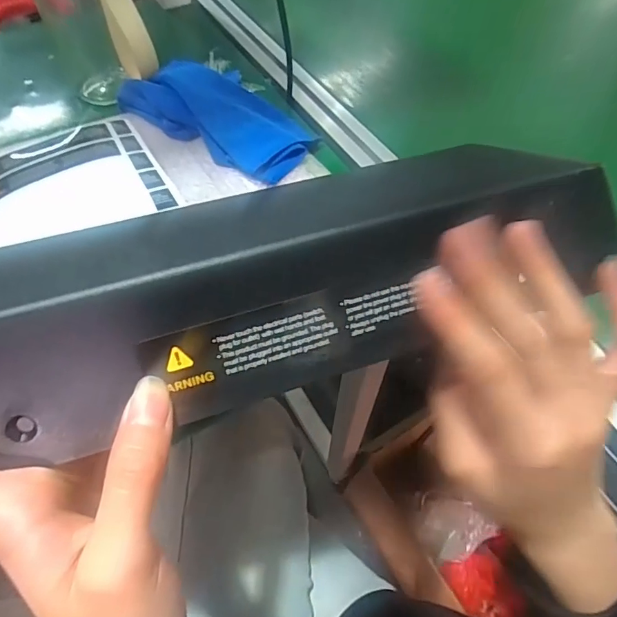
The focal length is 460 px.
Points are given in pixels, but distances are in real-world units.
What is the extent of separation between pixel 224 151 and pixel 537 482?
0.367 meters

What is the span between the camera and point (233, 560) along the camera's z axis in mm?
376

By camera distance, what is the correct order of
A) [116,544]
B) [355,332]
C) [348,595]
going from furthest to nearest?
1. [348,595]
2. [355,332]
3. [116,544]

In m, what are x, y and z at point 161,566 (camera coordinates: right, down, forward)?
(-0.046, 0.080, 0.143)

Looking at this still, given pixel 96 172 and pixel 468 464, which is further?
pixel 96 172

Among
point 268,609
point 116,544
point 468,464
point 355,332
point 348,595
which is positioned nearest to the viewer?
point 116,544

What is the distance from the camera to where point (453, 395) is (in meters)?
0.200

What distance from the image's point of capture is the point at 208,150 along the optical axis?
0.444 metres

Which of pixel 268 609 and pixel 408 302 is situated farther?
pixel 268 609

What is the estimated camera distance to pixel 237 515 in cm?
39.4

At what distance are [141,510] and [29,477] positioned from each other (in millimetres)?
38

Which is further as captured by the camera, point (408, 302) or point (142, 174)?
point (142, 174)

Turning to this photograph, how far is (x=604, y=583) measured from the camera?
0.220m

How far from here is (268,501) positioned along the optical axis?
0.407m

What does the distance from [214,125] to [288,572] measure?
0.406m

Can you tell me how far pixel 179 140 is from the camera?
1.477ft

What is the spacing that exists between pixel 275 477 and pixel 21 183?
1.096ft

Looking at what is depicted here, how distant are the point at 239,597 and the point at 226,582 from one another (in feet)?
0.049

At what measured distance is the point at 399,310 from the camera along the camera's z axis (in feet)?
0.570

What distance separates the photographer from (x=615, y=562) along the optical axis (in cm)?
22.4

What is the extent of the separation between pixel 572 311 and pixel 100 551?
0.587 ft

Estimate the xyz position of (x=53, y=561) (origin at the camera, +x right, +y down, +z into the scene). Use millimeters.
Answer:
(-75, 74, 135)

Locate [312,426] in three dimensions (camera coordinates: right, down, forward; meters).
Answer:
(0.010, 0.252, 0.985)
